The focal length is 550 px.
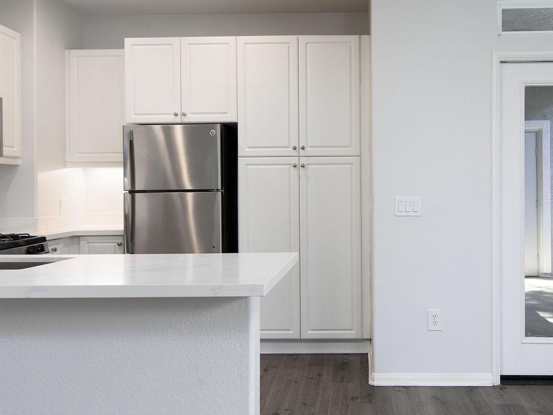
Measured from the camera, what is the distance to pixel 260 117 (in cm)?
396

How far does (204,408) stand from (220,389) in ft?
0.23

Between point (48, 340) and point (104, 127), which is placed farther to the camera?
point (104, 127)

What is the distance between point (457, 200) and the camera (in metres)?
3.18

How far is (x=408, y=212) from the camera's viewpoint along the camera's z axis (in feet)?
10.6

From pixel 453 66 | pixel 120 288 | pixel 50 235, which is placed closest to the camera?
pixel 120 288

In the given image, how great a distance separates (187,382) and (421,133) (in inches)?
83.7

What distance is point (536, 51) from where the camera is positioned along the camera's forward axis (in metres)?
3.09

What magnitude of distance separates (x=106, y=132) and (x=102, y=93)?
0.30 m

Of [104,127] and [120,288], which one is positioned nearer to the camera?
[120,288]

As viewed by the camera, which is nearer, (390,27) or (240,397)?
(240,397)

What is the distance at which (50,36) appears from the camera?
4253 mm

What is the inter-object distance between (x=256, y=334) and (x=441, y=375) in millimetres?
1929

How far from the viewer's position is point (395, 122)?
10.6ft

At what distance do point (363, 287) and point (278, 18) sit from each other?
2312 millimetres

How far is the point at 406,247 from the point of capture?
10.6 ft

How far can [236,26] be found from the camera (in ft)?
15.1

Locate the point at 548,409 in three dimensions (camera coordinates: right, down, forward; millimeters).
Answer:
(1437, 1063, 2769)

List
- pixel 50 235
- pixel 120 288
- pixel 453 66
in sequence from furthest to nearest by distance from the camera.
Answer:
pixel 50 235, pixel 453 66, pixel 120 288

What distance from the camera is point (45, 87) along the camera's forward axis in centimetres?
415

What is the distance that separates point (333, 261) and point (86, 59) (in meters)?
2.44

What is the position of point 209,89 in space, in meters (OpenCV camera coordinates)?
(-0.46, -0.85, 4.01)

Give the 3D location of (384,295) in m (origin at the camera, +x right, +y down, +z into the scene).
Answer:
(0.66, 0.53, 3.27)
